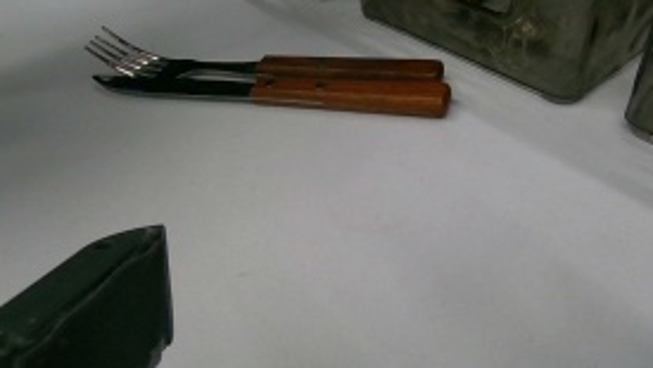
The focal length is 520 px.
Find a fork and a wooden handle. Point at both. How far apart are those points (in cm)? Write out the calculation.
Fork: at (127, 58), depth ~ 31.0 cm
Wooden handle: at (392, 98), depth ~ 23.4 cm
Gap across the image ~ 16.1 cm
Depth gap = 31.0 - 23.4 = 7.6 cm
Total distance = sqrt(gap across the image**2 + depth gap**2) = sqrt(16.1**2 + 7.6**2) = 17.8 cm
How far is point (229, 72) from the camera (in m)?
0.278
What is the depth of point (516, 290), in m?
0.166
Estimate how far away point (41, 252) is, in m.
0.208
